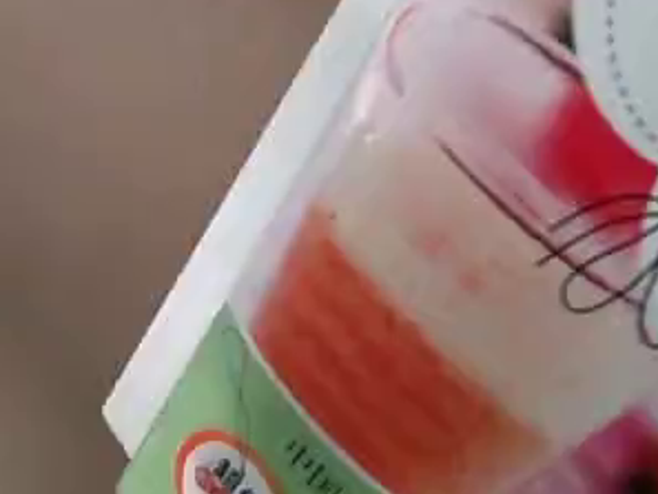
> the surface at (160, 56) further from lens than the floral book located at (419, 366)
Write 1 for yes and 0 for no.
1
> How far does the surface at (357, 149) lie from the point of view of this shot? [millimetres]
140 mm
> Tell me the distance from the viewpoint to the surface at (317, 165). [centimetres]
14.6 cm
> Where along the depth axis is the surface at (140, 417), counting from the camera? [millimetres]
185 mm
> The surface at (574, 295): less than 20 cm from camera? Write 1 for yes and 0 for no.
1
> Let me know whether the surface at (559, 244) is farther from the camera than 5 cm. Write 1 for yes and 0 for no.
1
